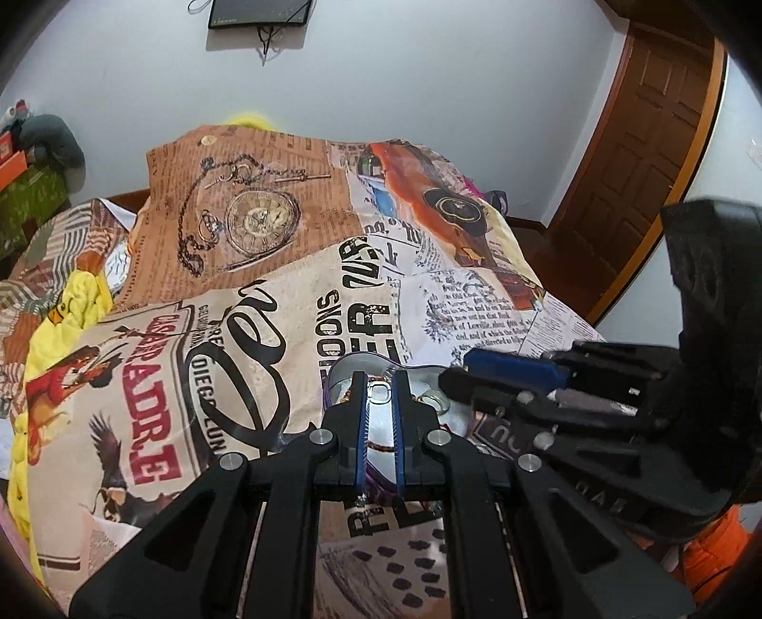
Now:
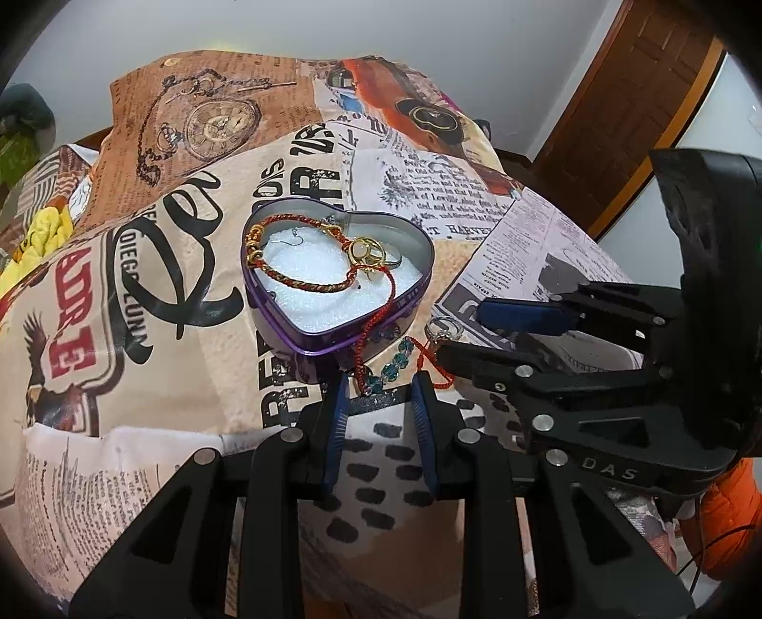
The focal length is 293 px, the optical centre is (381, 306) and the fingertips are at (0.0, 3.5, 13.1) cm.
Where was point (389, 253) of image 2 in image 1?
[438, 400]
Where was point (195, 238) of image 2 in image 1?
[263, 366]
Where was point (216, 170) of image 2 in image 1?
[270, 289]
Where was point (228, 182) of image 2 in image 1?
[284, 305]
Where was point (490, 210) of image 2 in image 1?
[516, 329]
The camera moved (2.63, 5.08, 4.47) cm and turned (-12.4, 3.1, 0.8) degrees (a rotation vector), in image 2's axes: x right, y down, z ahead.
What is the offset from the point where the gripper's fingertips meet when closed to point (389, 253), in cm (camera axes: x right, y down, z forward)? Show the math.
Same point in image 1: (438, 400)
Lens distortion: too large to triangulate
Depth ≈ 15.7 cm
Right of the camera = (x - centre x) * depth / focal length = (389 - 381) * 15.7 / 293 = 0.4 cm
Down from the camera = (y - centre y) * depth / focal length = (253 - 306) * 15.7 / 293 = -2.8 cm
Offset = (right, down, depth) - fingertips = (0.4, -2.8, 15.7) - (0.0, 3.5, 13.1) = (0.4, -6.3, 2.6) cm
Between the fingers? no
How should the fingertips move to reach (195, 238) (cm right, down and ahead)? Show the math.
Same point in image 1: (263, 366)
Lens distortion: too large to triangulate
Depth ≈ 17.8 cm
Right of the camera ≈ -13.5 cm
Down from the camera ≈ -4.9 cm
Offset = (right, down, depth) - fingertips = (-13.5, -4.9, 17.8) - (0.0, 3.5, 13.1) = (-13.5, -8.4, 4.7) cm
Between the fingers? no
